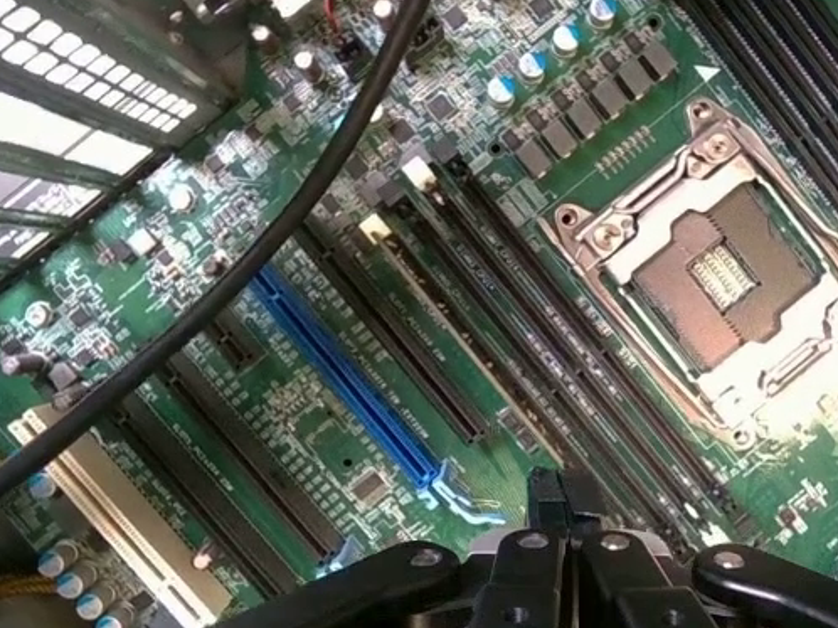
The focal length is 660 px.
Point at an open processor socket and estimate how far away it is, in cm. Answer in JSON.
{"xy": [722, 275], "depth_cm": 22.0}
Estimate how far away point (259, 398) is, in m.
0.216
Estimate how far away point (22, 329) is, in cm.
21.1
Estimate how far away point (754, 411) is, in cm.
22.1
